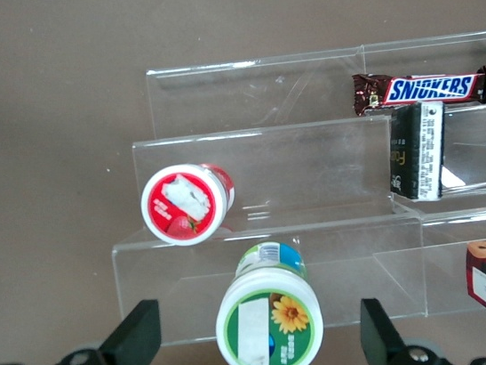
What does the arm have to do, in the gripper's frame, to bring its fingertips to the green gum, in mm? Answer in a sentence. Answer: The fingertips will meet the green gum after a gripper-frame move of 3 mm to the right, 18 mm down and 11 mm forward.
